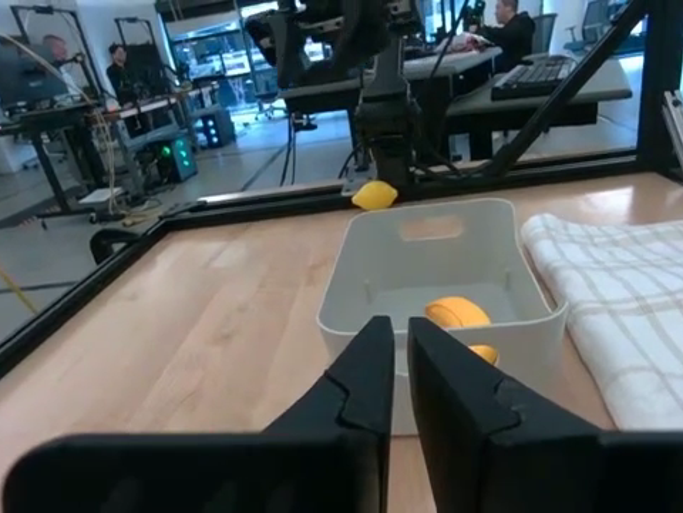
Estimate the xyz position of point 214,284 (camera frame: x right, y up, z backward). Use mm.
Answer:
(-146, -32, -536)

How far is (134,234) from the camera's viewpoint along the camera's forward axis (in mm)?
682

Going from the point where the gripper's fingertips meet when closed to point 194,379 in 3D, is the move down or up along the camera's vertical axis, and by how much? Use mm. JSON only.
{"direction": "down", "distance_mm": 80}

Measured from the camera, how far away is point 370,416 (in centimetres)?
6.2

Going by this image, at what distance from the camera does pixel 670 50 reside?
1.841ft

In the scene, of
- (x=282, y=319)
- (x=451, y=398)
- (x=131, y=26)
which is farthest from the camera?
(x=131, y=26)

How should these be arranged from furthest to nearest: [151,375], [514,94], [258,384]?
1. [514,94]
2. [151,375]
3. [258,384]

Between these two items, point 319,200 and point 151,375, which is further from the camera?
point 319,200

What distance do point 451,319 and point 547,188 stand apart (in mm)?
397

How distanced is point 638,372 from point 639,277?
11.8cm

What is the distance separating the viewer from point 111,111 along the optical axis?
3760 mm

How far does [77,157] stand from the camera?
3.783m

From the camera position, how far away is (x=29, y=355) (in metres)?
0.461

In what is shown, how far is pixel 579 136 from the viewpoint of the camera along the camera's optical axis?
0.855 metres

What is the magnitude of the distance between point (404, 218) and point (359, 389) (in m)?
0.353

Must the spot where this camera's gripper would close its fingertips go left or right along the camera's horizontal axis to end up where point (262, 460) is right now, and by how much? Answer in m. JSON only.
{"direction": "left", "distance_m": 0.021}

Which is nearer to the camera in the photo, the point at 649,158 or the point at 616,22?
the point at 616,22

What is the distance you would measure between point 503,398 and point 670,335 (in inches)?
11.78

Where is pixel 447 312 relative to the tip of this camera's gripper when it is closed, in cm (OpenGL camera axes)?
(6.2, -2.1, -22.3)

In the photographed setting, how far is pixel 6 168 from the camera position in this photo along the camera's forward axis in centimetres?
480.0

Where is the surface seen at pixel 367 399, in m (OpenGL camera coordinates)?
(0.004, -0.021, -0.066)

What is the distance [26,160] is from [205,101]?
198.8cm

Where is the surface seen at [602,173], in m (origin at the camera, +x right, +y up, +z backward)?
(0.371, 0.118, -0.636)

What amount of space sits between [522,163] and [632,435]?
2.339ft

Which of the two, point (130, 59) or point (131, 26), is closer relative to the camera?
point (130, 59)

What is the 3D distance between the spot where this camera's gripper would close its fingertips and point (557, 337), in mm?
162

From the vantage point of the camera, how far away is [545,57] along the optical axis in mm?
1231
